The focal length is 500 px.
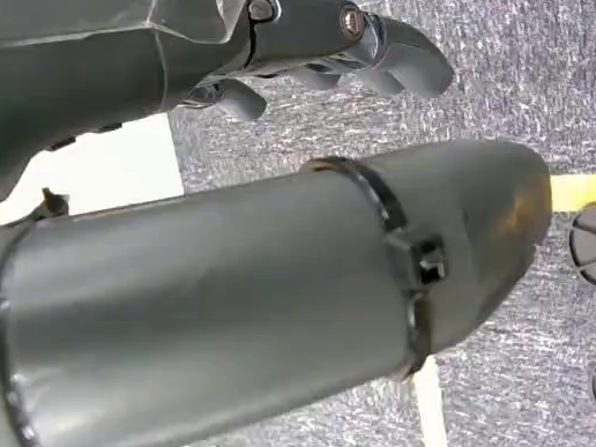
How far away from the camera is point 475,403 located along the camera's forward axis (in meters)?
0.684

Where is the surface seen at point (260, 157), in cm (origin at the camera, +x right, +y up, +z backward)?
(-6.2, 11.1, -84.7)

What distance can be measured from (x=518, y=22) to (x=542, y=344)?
0.375 m

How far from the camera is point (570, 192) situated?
1.714 feet

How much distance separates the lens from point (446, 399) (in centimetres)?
71.7

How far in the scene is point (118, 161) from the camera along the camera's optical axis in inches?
38.23

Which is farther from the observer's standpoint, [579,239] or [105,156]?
[105,156]

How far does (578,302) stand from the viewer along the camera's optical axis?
1.820 feet

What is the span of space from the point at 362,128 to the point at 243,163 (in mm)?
267

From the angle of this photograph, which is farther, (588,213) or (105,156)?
(105,156)

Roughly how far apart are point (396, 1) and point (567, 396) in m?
0.523

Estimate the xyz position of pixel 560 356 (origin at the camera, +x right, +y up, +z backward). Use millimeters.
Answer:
(312, -158, -585)

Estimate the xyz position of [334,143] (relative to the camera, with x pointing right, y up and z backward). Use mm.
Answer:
(54, 117, -730)

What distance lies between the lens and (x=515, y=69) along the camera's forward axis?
1.739ft

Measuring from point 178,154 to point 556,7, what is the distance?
0.721m

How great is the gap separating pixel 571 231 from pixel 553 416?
24.6 centimetres

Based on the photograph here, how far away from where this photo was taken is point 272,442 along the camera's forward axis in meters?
1.042

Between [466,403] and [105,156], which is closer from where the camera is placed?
[466,403]

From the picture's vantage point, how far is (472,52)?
55.7cm

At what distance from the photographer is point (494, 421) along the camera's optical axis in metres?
0.671

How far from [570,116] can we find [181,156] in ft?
2.330
